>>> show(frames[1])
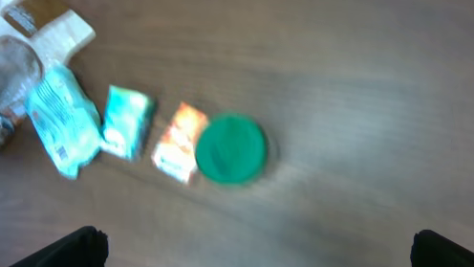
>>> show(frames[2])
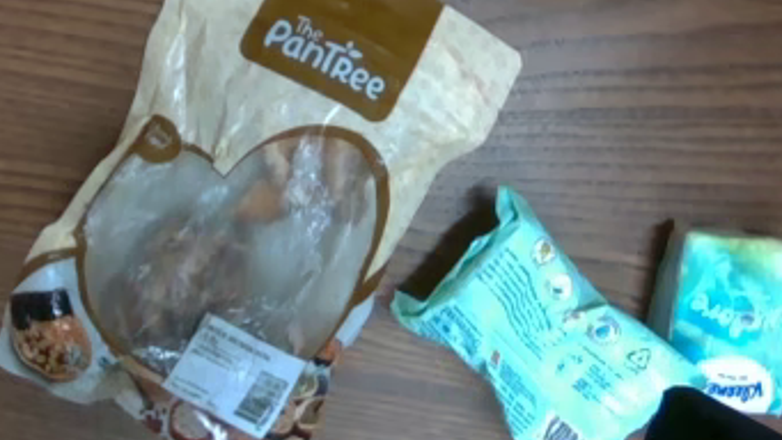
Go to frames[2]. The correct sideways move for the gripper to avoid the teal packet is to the left.
